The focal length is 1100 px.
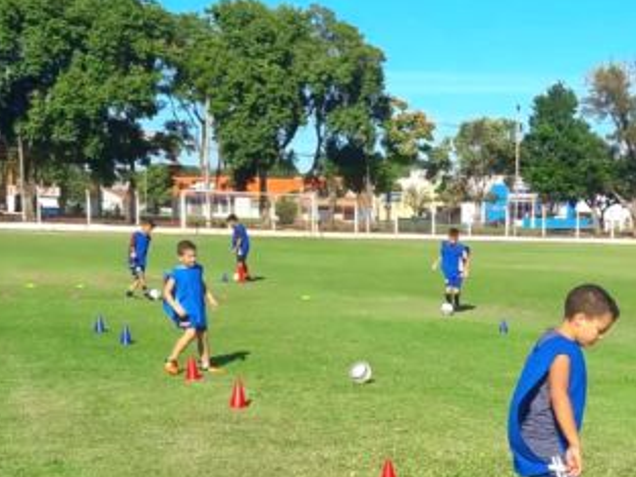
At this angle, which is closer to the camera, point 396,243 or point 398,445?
point 398,445

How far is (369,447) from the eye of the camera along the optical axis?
9779 millimetres

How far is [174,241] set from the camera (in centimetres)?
5690

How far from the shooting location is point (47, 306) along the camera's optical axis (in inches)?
902

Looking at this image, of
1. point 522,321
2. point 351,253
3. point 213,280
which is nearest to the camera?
point 522,321

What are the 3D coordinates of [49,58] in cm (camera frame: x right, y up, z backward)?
(-1758, 1185, -7759)

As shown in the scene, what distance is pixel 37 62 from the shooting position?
77142 mm

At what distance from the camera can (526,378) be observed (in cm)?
567

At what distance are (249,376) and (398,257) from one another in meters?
34.6

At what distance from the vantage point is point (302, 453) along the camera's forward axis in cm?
955

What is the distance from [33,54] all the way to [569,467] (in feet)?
247

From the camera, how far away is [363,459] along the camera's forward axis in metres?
9.27

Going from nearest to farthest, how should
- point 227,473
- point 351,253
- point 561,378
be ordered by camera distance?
point 561,378 < point 227,473 < point 351,253

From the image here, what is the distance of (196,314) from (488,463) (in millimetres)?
5857

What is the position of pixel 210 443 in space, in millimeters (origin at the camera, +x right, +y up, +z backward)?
(-951, -1847, -10015)

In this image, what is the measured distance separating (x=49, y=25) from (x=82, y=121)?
21.4ft

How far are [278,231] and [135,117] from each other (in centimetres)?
1319

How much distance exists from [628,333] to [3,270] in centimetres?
2052

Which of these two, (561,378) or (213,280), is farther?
(213,280)

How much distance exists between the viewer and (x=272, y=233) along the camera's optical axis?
78.1m

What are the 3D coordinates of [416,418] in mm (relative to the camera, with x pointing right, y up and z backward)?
(1007, -1840, -11142)

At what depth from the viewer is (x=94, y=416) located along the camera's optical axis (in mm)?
11332

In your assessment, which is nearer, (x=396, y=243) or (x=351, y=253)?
(x=351, y=253)
